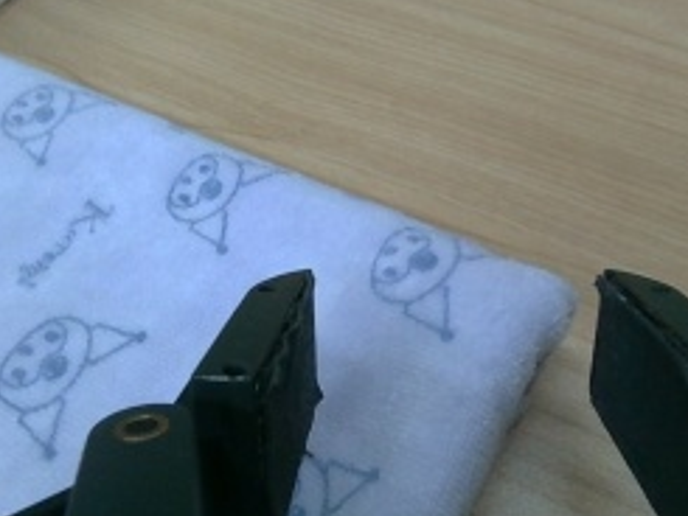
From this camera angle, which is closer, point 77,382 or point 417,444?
point 417,444

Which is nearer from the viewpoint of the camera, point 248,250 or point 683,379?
point 683,379

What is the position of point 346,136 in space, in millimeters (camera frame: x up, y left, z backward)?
(36, -1, -183)

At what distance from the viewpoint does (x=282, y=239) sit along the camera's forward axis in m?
0.14

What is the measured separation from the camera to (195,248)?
0.14 meters

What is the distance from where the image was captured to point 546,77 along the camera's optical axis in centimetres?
18.0

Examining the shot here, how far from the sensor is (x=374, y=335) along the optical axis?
11.4cm

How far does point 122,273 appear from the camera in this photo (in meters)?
0.14

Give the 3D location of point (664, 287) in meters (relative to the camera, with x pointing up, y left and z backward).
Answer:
(-0.004, -0.048, -0.087)

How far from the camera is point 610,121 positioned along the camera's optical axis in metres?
0.17

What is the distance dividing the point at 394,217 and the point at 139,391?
62 millimetres

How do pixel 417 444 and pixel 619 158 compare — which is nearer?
pixel 417 444

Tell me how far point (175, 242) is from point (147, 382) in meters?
0.03

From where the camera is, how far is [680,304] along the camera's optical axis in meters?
0.08

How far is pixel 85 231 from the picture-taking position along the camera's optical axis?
14.9cm

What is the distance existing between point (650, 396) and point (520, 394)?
0.03m

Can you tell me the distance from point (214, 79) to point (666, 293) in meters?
0.16

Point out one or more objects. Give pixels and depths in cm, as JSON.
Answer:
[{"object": "towel", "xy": [21, 309], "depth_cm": 13.8}]
